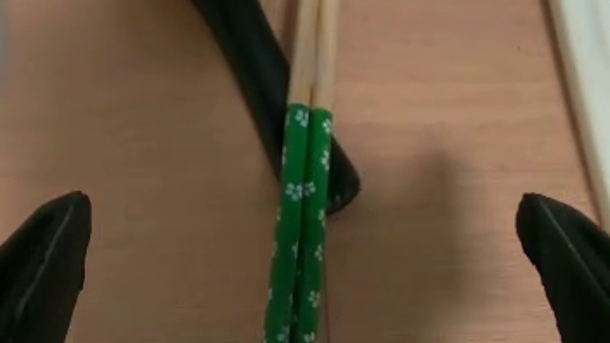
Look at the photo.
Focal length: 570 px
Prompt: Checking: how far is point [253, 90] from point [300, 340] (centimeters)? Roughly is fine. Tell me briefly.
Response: Going straight from point [253, 90] to point [300, 340] covers 8 centimeters.

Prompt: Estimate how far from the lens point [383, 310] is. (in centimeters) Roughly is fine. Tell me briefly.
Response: The depth of point [383, 310] is 18 centimeters.

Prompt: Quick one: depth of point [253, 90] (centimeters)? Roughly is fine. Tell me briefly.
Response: The range from the camera to point [253, 90] is 19 centimeters.

